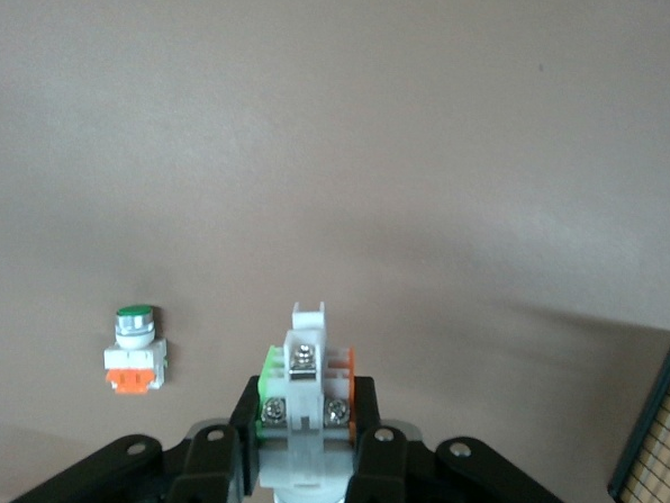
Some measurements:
Can you tell how far the button at [307, 400] is from the camera? Reply in plain English. -> I'd say 0.128 m.
How far apart are the button at [307, 400] and the spot at [643, 250] in real space, point to point? Reply in plain English. -> The distance is about 0.348 m.
Could you check which is nearer to the camera, the spot at [300, 60] or the spot at [550, 457]? Reply in plain English. -> Closer: the spot at [300, 60]
